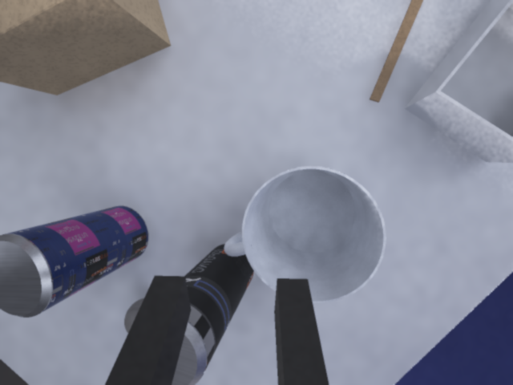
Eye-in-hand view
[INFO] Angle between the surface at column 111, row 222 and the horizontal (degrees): 90
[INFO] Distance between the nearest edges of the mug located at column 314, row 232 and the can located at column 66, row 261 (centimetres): 11
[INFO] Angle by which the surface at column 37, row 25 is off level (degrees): 90
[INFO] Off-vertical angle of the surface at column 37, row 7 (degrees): 89
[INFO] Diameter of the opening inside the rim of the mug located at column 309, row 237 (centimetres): 9
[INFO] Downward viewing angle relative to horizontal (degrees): 75
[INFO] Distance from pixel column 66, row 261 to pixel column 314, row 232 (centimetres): 21
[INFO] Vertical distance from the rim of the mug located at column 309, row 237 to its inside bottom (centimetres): 8
